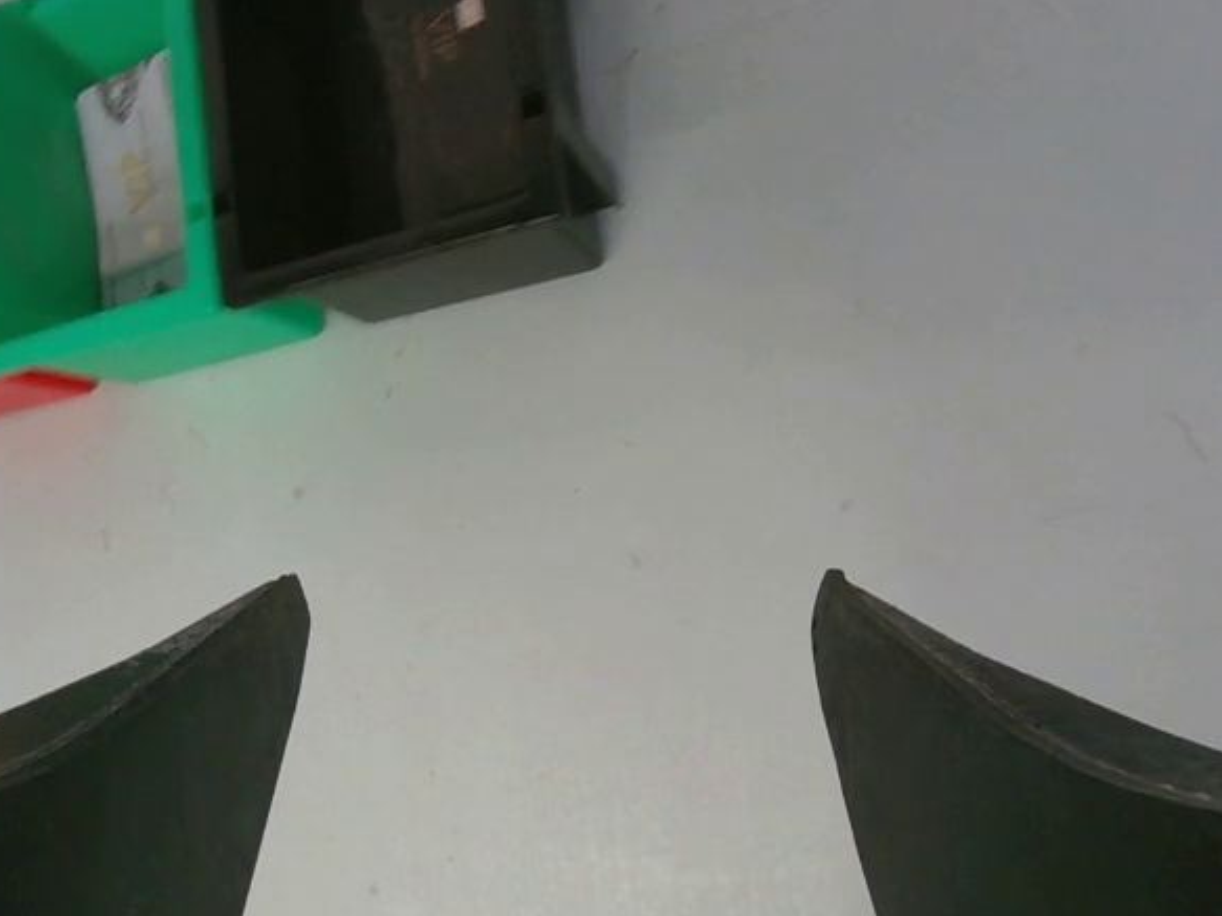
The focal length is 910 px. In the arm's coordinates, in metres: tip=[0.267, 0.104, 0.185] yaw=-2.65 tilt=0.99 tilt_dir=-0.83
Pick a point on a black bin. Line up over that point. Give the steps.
Black bin: at (411, 179)
Where the gripper would land: (732, 575)
Offset right in the image: about -0.117 m
Offset up in the image: about 0.149 m
Image right, in the arm's axes = (cos(yaw), sin(yaw)) = (cos(-2.65), sin(-2.65)) = (-0.882, -0.472)
Image up, in the arm's axes = (-sin(yaw), cos(yaw)) = (0.472, -0.882)
Move = offset right * image right + offset up * image up = -0.117 * (-0.882, -0.472) + 0.149 * (0.472, -0.882) = (0.174, -0.076) m
New position = tip + move = (0.267, 0.104) + (0.174, -0.076) = (0.441, 0.028) m
Distance to move = sqrt(0.174^2 + (-0.076)^2) = 0.190 m
Lined up before the move (within 0.02 m)? 0.190 >= 0.02, so no
